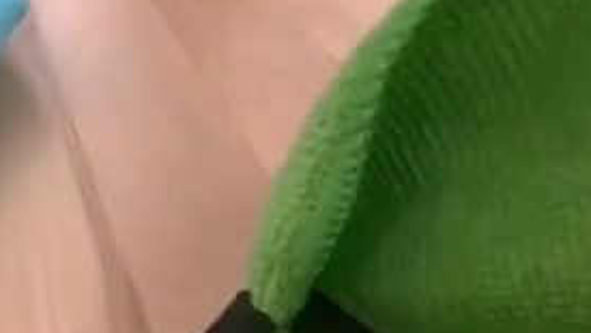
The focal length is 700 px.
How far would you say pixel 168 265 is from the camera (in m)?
0.17

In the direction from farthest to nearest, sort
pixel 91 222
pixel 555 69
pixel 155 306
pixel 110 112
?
pixel 110 112 > pixel 91 222 > pixel 155 306 > pixel 555 69

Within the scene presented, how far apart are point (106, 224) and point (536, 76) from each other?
116mm

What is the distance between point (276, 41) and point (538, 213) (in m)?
0.16

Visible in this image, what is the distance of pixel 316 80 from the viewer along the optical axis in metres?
0.24

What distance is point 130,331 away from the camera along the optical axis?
154 millimetres

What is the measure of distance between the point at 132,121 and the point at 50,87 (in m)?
0.04

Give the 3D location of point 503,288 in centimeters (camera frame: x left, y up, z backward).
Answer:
(-3.2, -1.9, -11.1)

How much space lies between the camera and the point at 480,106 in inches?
4.20

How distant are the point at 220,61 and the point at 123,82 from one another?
0.116 feet

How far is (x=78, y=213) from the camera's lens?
0.18 meters

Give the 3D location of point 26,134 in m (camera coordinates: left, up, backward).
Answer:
(0.084, 0.010, -0.208)

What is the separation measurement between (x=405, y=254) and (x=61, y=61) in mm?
171

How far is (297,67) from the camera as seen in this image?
243 mm

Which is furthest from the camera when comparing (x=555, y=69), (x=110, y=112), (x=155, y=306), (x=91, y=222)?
(x=110, y=112)

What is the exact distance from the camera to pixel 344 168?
3.81 inches

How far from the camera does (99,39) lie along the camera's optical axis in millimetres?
254

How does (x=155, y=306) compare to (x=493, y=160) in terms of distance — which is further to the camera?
(x=155, y=306)

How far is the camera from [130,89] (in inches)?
9.03

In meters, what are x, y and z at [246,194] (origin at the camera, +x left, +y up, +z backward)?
(0.014, -0.008, -0.192)
